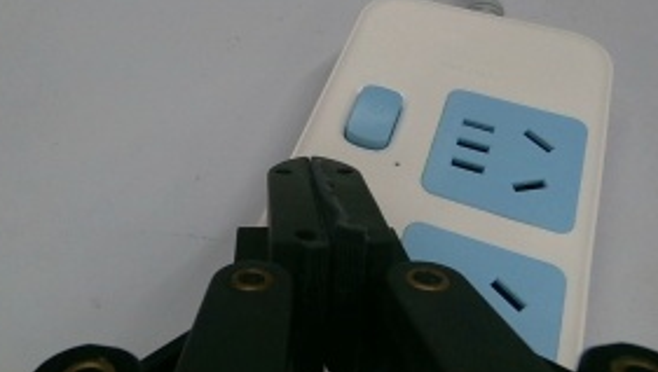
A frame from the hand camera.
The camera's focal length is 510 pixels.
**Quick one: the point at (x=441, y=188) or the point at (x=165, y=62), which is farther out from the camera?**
The point at (x=165, y=62)

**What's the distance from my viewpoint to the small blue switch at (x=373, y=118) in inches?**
5.2 inches

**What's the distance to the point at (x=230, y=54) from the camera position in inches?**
7.2 inches

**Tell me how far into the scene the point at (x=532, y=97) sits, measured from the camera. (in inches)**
5.5 inches

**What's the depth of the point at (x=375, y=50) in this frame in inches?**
5.8 inches

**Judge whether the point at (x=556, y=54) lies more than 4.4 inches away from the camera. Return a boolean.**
True

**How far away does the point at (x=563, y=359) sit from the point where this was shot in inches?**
4.1 inches

